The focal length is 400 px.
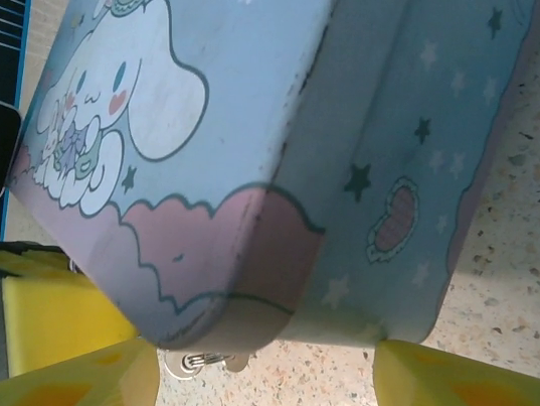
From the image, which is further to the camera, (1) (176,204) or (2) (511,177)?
(2) (511,177)

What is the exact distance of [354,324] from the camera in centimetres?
8.1

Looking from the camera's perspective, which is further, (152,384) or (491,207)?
(491,207)

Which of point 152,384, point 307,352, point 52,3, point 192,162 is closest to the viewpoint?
point 192,162

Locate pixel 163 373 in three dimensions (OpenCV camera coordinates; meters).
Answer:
(-0.066, 0.106, 0.240)

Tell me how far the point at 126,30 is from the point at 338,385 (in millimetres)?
143

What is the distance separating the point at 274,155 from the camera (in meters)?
0.055

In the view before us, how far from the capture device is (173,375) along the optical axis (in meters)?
0.222

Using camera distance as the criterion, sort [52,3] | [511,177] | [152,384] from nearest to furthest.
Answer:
1. [152,384]
2. [511,177]
3. [52,3]

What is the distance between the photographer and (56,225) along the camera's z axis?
0.340 feet

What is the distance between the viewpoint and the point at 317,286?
6.8 cm

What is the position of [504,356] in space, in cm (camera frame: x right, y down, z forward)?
(6.9, 4.5, 11.5)

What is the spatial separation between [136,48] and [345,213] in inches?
2.68

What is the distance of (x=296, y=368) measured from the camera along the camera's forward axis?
16.8cm

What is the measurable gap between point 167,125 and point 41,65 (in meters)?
0.530

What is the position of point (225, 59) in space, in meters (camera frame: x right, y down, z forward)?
(-0.008, -0.024, 0.068)

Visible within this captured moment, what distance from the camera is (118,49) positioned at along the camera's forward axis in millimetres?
106

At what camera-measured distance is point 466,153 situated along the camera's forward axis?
9.0cm

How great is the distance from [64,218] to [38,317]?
0.033 meters

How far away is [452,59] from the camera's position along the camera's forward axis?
0.078m

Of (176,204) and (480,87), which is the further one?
(480,87)

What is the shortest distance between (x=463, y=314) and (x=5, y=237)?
637 mm

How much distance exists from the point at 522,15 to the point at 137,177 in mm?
100
